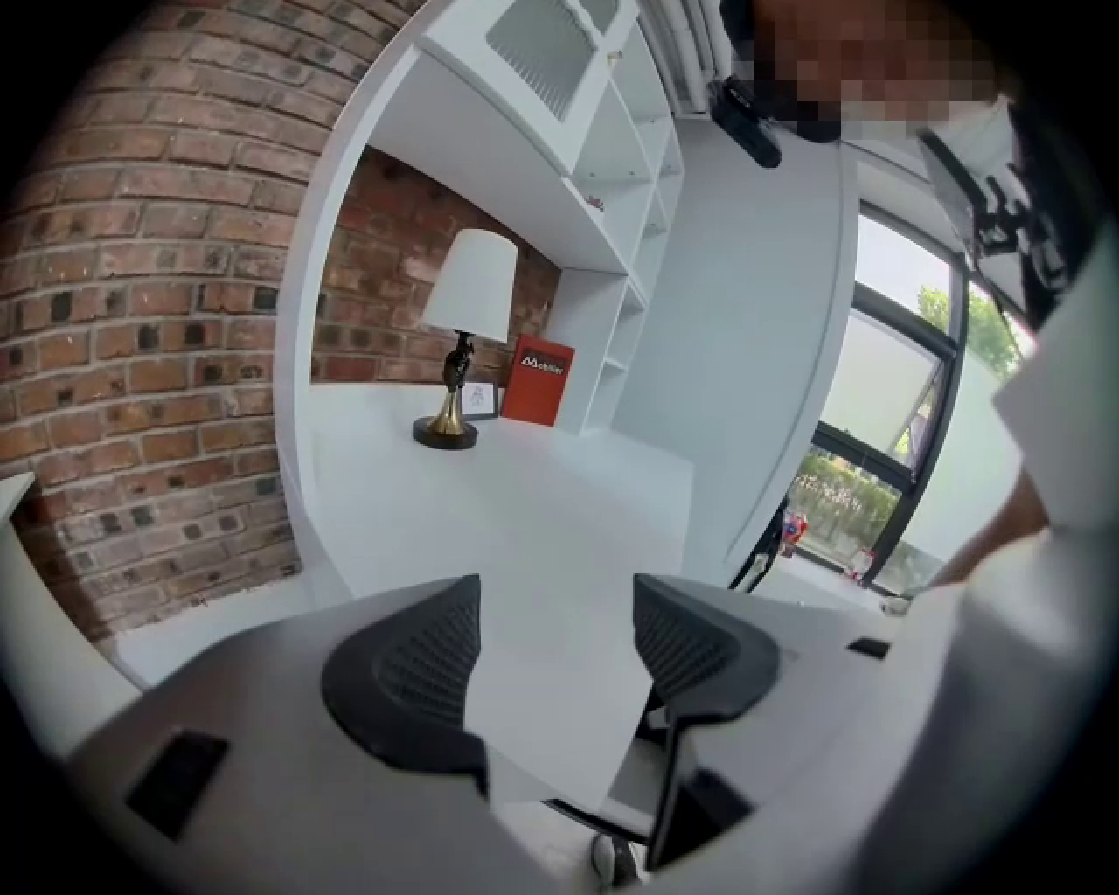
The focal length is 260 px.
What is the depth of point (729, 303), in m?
1.00
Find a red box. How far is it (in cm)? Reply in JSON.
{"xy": [541, 381], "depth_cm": 78.4}
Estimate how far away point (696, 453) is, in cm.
119.2
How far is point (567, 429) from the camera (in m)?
0.85
